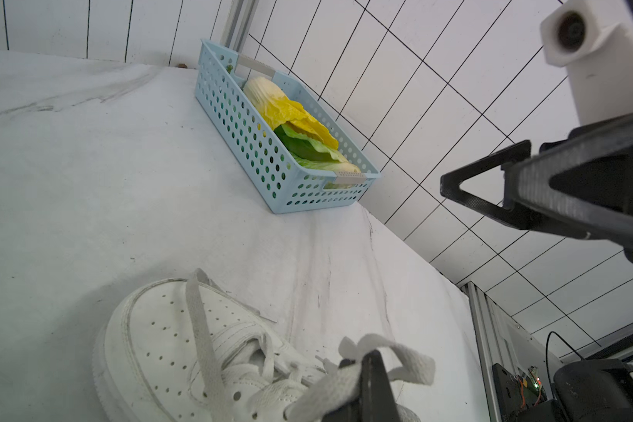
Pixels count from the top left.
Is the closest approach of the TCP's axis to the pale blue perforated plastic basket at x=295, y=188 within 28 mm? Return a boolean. False
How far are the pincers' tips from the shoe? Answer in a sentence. The shoe lies roughly 115 mm from the fingertips.
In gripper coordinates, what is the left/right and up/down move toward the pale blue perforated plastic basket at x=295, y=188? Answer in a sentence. The in-plane displacement from the gripper axis to the pale blue perforated plastic basket at x=295, y=188 amounts to 63 mm left and 25 mm down.
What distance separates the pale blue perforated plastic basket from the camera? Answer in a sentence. The scene depth at the pale blue perforated plastic basket is 327 mm.
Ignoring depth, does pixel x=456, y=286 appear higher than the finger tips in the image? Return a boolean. True.
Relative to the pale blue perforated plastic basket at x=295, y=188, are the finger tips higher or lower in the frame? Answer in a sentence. In the frame, the finger tips appear lower than the pale blue perforated plastic basket at x=295, y=188.
